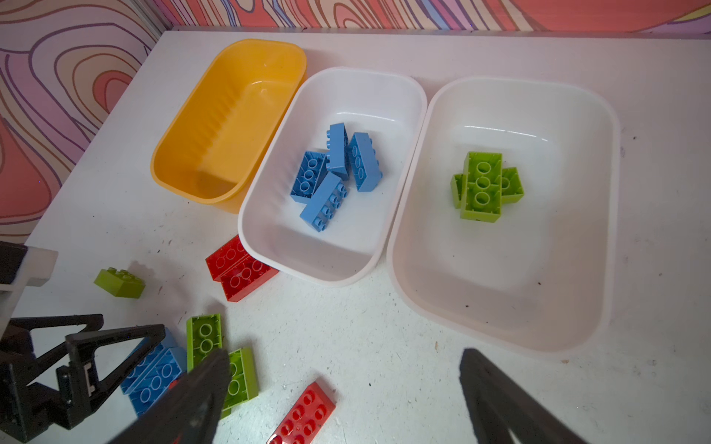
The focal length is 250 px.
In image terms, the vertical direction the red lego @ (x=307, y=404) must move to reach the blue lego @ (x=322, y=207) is up.
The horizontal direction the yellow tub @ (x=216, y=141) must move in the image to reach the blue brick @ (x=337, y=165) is right.
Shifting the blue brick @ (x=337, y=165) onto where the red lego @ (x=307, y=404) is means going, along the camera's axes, 2.6 cm to the left, 22.7 cm down and 6.7 cm back.
